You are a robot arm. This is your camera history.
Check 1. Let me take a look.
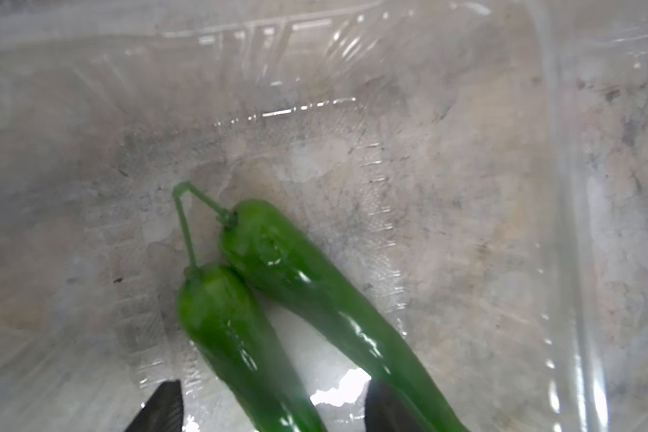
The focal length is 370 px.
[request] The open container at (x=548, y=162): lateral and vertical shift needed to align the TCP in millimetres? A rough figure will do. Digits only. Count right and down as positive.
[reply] (107, -35)
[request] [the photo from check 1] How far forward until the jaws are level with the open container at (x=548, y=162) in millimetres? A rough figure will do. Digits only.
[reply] 71
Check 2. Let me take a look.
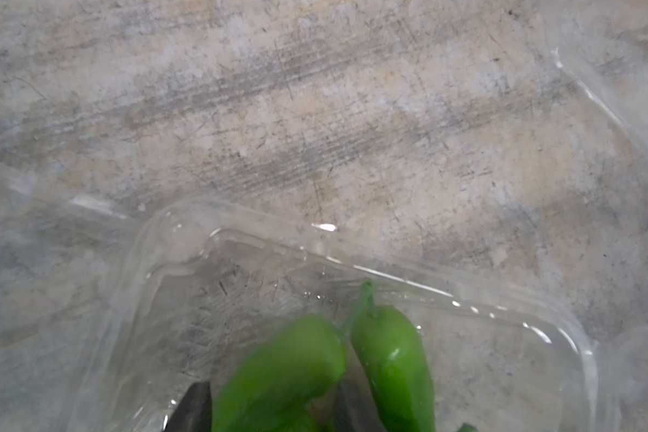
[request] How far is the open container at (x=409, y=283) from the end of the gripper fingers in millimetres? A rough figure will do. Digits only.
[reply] 81
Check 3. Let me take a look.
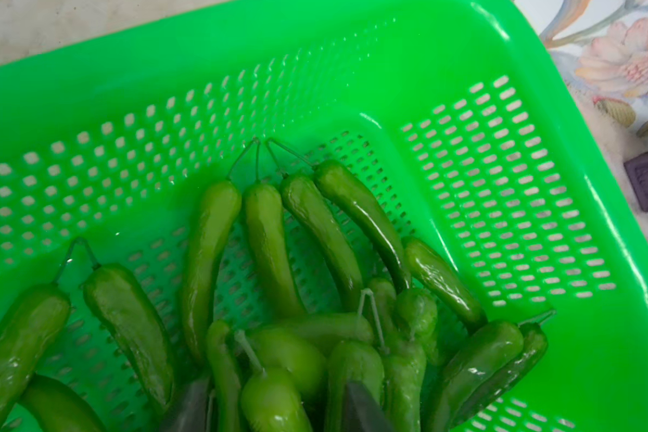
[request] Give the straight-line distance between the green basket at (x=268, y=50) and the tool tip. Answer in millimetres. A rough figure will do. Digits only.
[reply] 109
